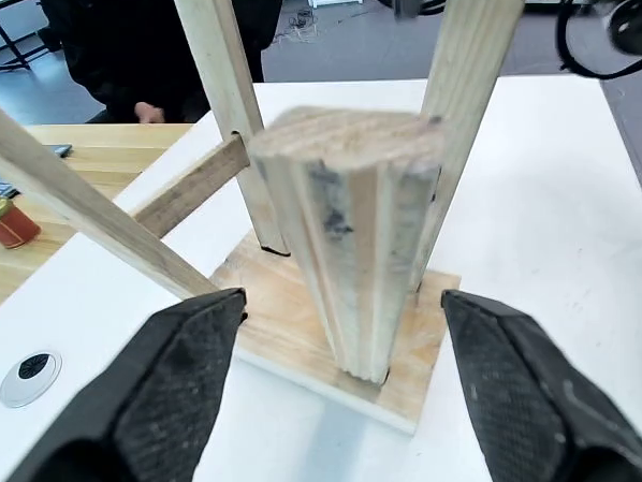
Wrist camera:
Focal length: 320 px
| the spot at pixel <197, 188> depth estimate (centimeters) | 20 |
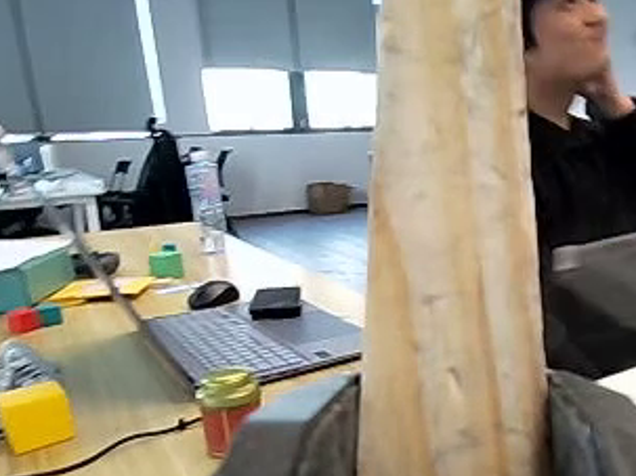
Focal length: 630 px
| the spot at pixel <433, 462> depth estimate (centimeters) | 8 |
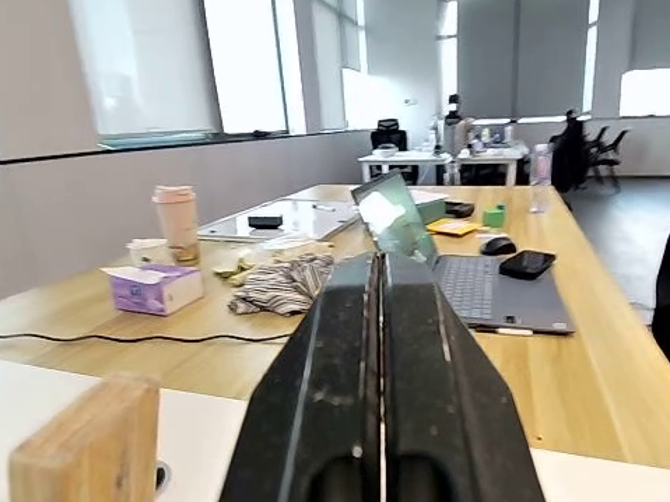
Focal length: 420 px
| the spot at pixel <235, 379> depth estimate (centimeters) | 58 |
